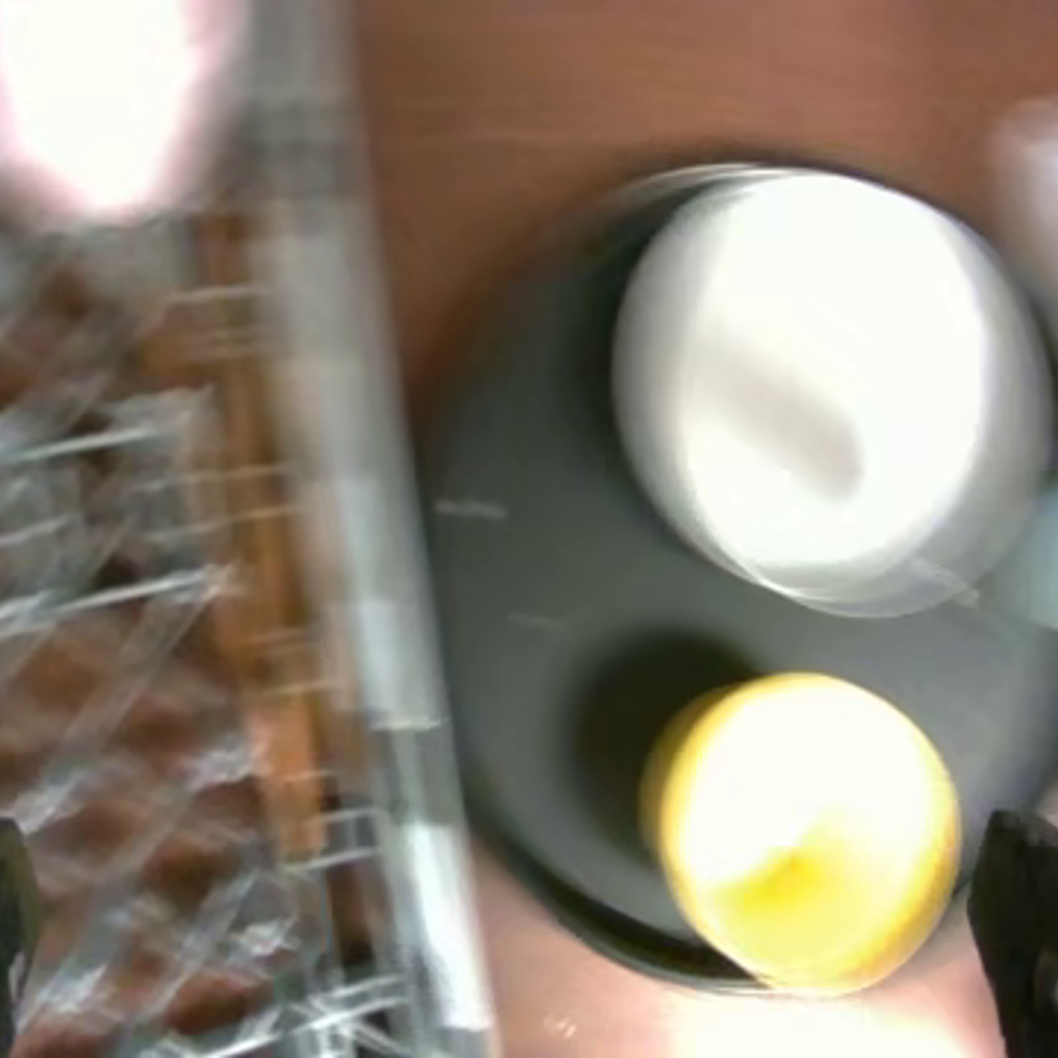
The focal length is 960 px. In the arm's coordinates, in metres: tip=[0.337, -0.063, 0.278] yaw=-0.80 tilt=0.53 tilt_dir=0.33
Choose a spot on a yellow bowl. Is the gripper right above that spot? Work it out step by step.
Yellow bowl: pixel (797, 797)
Spot straight below the gripper: (329, 633)
Gap right in the image ≈ 0.205 m
Gap up in the image ≈ -0.076 m
Image right, in the arm's axes = (cos(yaw), sin(yaw)) = (cos(-0.80), sin(-0.80)) = (0.697, -0.717)
Image up, in the arm's axes = (-sin(yaw), cos(yaw)) = (0.717, 0.697)
Move = gap right * image right + gap up * image up = 0.205 * (0.697, -0.717) + (-0.076) * (0.717, 0.697) = (0.088, -0.200) m
Goal = tip + move = (0.337, -0.063) + (0.088, -0.200) = (0.425, -0.263) m
Length of the move = sqrt(0.088^2 + (-0.200)^2) = 0.219 m
Lined up (within 0.02 m)? 0.219 >= 0.02, so no
